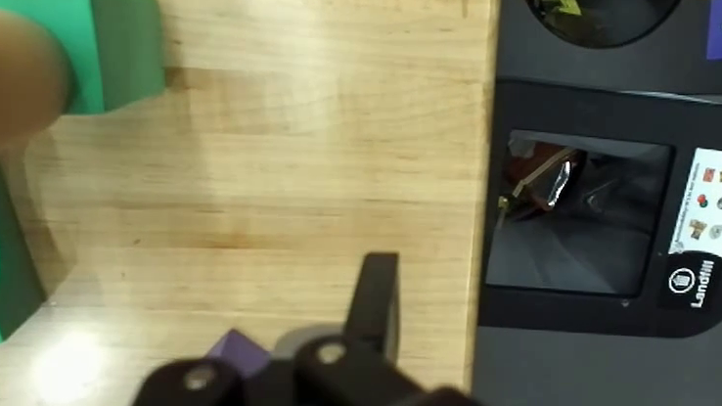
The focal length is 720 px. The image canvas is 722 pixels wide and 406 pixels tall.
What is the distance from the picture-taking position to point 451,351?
335 mm

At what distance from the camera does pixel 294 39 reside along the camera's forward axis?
0.988ft

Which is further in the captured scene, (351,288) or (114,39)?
(351,288)

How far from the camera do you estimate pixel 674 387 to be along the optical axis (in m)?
1.433

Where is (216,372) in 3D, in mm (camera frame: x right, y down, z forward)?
(-21, 25, 111)

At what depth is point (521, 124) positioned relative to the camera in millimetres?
778

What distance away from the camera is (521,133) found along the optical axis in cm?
80.2

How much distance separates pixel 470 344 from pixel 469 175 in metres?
0.082

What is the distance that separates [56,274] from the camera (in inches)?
12.88

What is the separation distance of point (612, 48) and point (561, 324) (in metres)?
0.341

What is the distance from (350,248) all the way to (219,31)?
10.5cm

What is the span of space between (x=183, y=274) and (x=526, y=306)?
0.616 metres

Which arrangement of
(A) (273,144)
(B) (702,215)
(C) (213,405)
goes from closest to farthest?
(C) (213,405), (A) (273,144), (B) (702,215)

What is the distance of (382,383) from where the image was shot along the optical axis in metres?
0.107

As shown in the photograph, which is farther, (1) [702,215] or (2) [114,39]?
(1) [702,215]

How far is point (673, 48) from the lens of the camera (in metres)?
0.759

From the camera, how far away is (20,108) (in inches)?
7.67

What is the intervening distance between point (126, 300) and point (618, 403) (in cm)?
133.9

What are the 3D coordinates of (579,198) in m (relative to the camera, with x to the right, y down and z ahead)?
(0.312, -0.007, 0.992)

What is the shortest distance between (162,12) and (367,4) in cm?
8.1

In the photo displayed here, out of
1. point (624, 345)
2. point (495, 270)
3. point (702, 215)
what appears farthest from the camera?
point (624, 345)

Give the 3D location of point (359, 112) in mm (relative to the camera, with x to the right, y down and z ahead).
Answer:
(0, -38, 308)

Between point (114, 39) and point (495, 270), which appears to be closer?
point (114, 39)
